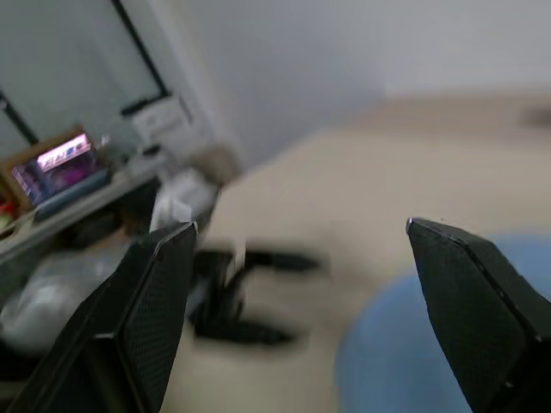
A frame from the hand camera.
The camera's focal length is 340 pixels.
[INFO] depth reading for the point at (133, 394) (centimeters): 6.2
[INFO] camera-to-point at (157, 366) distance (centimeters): 7.0
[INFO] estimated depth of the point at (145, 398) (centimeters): 6.4
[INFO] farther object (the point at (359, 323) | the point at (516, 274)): point at (359, 323)
